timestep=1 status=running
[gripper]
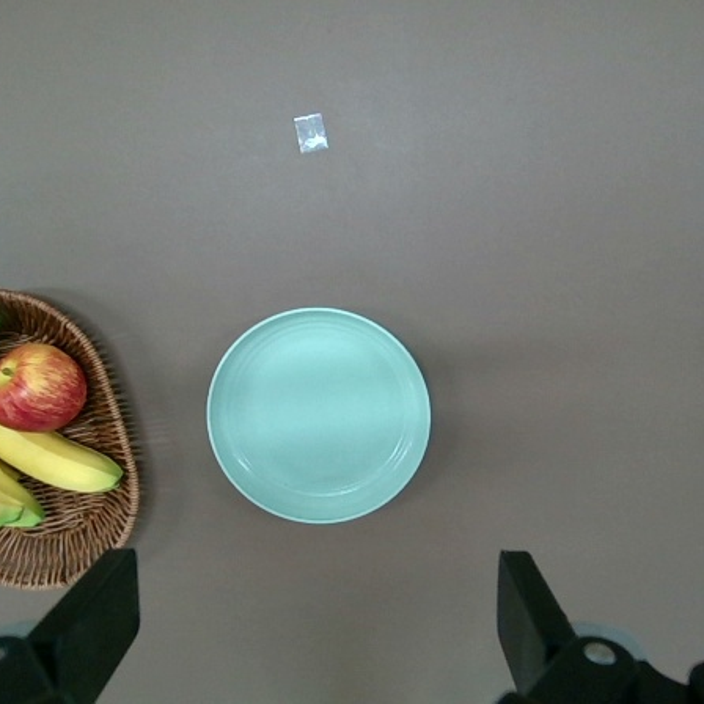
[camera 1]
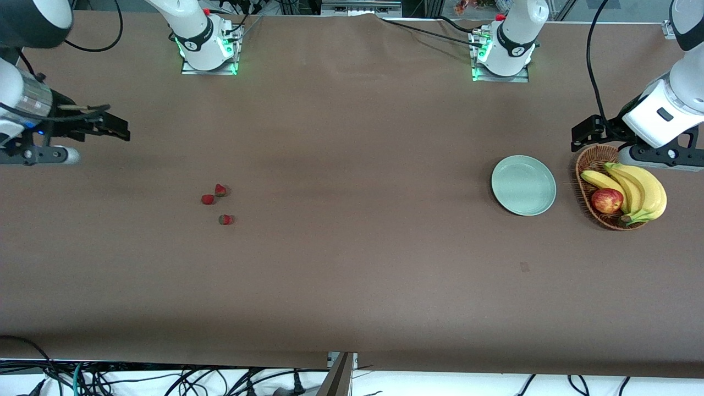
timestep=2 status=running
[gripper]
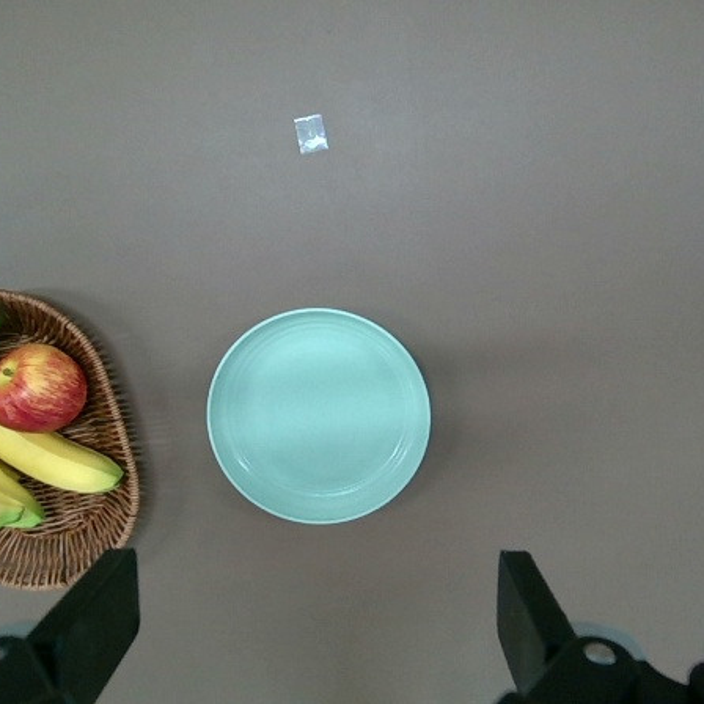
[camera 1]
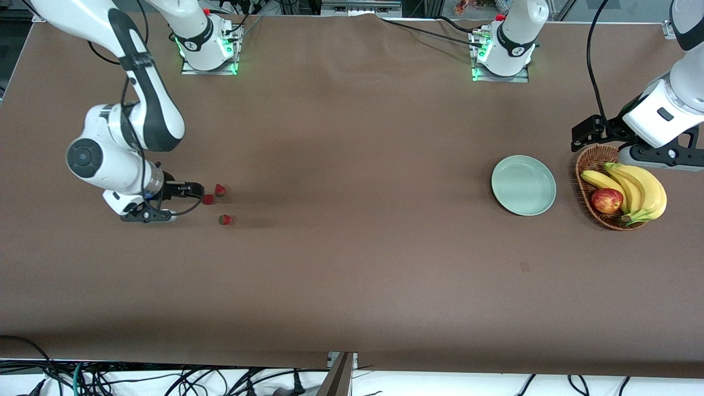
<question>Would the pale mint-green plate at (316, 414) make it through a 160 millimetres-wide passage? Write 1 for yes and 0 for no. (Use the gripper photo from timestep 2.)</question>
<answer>0</answer>
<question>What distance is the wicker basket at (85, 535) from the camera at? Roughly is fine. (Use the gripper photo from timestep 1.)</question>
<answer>around 571 millimetres</answer>
